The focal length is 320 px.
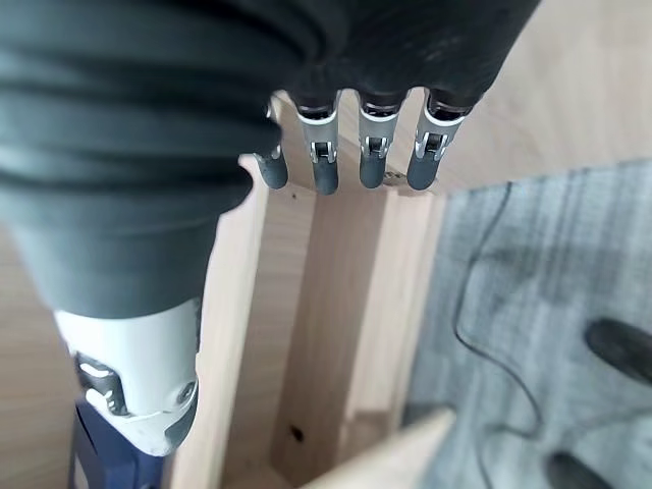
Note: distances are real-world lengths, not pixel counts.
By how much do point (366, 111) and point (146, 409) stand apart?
0.387 ft

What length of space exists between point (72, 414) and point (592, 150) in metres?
0.910

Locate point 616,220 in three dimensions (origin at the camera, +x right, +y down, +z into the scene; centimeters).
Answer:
(49.1, -6.1, 51.6)

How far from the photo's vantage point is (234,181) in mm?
63

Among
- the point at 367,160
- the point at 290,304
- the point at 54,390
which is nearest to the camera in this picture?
the point at 367,160

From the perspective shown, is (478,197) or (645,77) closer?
(645,77)

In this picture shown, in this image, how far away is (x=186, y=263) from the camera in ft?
0.215

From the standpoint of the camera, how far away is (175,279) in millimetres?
65

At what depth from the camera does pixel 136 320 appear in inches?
2.57

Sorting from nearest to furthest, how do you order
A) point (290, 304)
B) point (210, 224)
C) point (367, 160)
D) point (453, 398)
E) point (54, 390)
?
1. point (210, 224)
2. point (367, 160)
3. point (54, 390)
4. point (453, 398)
5. point (290, 304)

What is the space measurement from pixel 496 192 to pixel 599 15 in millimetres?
450

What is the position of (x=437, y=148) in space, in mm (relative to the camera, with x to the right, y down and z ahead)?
(56, -50, 145)

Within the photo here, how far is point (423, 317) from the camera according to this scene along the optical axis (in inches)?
28.02

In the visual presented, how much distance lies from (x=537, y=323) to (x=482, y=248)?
16.7 centimetres

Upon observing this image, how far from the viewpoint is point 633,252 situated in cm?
49.9

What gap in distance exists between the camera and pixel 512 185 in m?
0.623

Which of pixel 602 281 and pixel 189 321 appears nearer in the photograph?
pixel 189 321

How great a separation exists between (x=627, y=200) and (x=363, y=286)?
0.469 m

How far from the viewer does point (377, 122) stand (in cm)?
12.7

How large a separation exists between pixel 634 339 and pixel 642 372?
4.9cm

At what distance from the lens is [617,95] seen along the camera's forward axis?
1.025 feet

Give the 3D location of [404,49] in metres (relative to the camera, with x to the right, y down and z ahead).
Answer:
(0.017, -0.039, 0.060)
